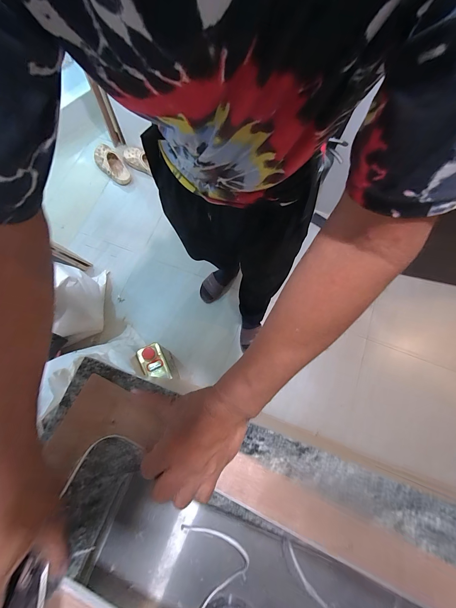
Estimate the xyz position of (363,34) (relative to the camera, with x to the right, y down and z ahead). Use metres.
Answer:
(0.085, -0.168, 0.167)

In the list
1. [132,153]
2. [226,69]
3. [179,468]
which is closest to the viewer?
[226,69]

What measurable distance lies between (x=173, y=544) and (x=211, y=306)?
3.021 feet

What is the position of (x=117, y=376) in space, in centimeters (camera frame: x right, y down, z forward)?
(-14.7, 9.7, 35.7)

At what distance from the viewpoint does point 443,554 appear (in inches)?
12.17

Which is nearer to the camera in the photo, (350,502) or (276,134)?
(276,134)

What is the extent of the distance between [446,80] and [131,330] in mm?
1267

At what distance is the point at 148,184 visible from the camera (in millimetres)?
1453

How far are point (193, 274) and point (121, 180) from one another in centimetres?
68.1

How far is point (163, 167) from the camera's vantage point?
1.888ft

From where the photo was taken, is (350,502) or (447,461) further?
(447,461)

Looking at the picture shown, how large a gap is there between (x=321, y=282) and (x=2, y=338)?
0.971 feet

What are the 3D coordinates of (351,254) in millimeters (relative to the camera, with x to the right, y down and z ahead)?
(102, -41, 221)

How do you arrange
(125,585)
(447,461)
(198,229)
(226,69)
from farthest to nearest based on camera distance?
(447,461)
(198,229)
(125,585)
(226,69)

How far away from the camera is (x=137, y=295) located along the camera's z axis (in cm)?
130.6

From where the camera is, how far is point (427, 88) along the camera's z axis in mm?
149

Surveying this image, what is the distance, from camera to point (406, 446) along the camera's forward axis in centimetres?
118.0

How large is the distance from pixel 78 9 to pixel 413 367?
183.7 cm

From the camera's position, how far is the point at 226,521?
1.691ft

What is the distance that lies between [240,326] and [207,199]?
0.813 metres

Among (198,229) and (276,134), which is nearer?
(276,134)

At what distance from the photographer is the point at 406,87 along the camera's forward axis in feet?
0.510

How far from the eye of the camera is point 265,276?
0.826 meters
